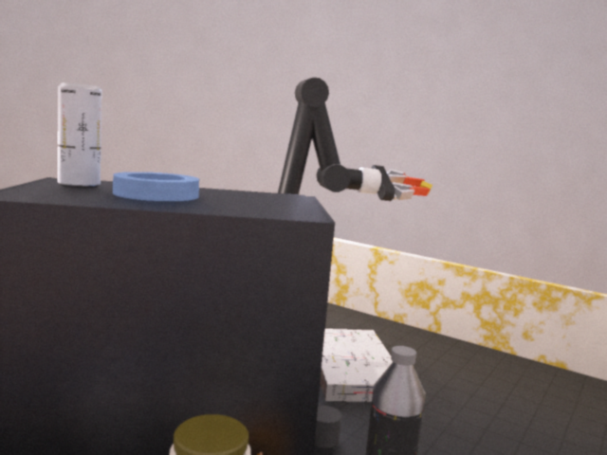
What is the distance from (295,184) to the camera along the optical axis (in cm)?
133.2

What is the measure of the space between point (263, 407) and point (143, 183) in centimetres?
30.6

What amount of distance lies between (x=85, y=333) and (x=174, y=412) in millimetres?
139

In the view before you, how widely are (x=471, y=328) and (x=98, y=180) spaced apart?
2.784 ft

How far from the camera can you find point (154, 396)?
2.088 feet

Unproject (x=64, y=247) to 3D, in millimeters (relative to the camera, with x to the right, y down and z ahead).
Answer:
(-262, 22, 596)

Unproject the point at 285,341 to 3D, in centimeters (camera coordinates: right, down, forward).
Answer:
(-2.1, 13.4, 63.7)

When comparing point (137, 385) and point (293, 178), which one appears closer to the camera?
point (137, 385)

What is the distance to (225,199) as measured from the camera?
730 millimetres

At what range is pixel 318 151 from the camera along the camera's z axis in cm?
133.8

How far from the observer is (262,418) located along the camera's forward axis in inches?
25.70

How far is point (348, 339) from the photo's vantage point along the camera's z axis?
1.08 metres

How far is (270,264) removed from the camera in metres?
0.62

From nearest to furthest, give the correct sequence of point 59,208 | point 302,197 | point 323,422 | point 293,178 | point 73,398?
point 59,208, point 73,398, point 323,422, point 302,197, point 293,178

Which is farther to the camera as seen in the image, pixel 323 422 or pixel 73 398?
pixel 323 422

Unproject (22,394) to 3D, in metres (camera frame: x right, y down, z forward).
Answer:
(-0.321, 0.191, 0.623)

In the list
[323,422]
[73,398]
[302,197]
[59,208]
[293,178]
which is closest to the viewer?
[59,208]

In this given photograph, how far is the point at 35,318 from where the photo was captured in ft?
1.99

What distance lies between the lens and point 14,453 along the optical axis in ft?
2.09

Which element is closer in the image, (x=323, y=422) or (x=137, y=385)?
(x=137, y=385)

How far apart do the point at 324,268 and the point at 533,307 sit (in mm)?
685

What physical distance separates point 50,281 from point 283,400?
298 millimetres

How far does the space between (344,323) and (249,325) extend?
65.7 centimetres
